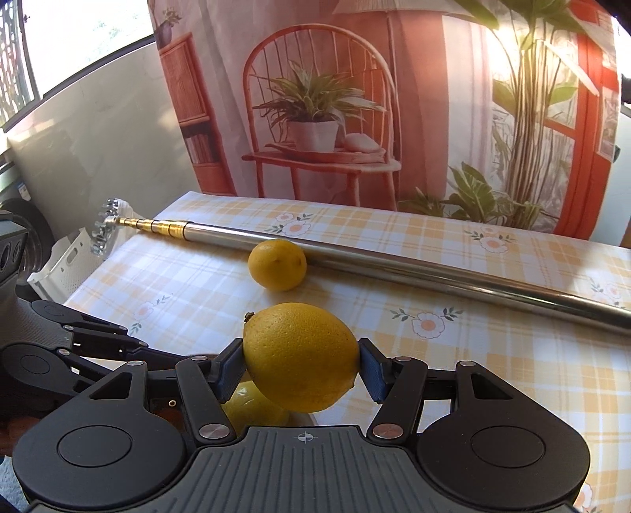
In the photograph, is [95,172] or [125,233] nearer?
[125,233]

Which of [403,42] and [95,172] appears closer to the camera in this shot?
[403,42]

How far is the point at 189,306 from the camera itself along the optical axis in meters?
0.325

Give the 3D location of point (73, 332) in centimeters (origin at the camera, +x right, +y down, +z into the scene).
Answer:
(-15.8, 4.0, 15.5)

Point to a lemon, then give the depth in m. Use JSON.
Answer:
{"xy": [299, 355], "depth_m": 0.114}

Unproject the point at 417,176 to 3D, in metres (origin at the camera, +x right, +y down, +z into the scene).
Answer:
(0.266, -0.230, 0.625)

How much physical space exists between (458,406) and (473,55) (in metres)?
0.611

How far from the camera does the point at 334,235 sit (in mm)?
384

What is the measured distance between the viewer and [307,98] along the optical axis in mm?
616

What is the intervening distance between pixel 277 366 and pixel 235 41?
0.805 m

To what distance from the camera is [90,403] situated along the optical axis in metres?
0.055

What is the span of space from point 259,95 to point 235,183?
325 mm

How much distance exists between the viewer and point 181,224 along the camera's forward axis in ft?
1.400

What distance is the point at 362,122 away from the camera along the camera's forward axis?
600mm

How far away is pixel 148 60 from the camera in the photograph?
32.84 inches

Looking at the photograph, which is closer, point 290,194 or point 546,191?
point 546,191

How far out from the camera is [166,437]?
0.051 meters

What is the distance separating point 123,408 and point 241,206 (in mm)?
470
